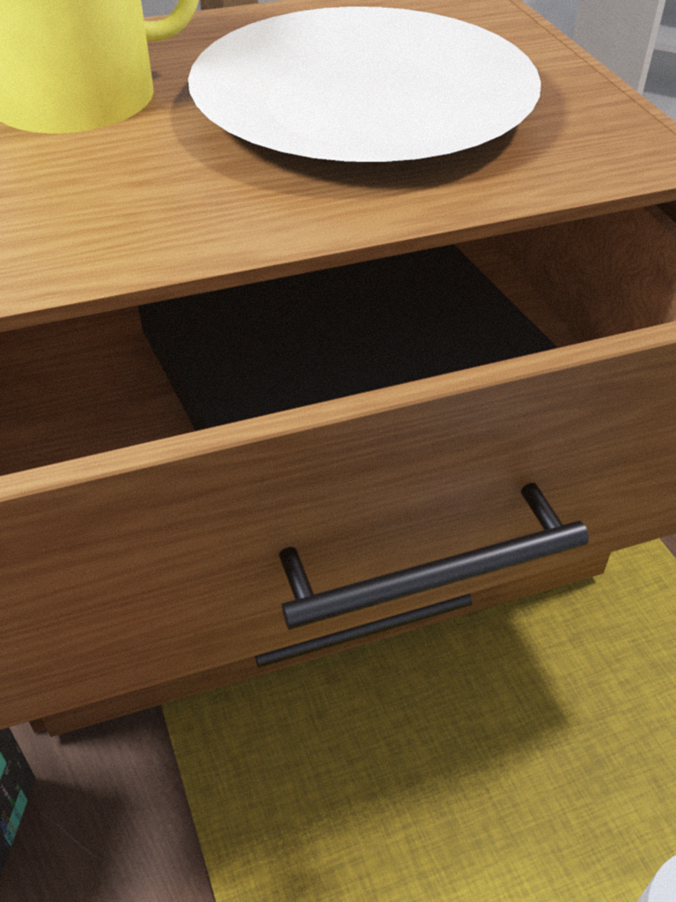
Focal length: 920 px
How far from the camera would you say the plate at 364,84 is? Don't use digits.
fifty-one centimetres

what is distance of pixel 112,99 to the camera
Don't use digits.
forty-seven centimetres

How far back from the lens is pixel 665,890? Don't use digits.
forty-one centimetres

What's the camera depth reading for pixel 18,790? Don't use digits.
fifty-four centimetres

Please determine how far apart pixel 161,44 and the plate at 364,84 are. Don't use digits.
fourteen centimetres

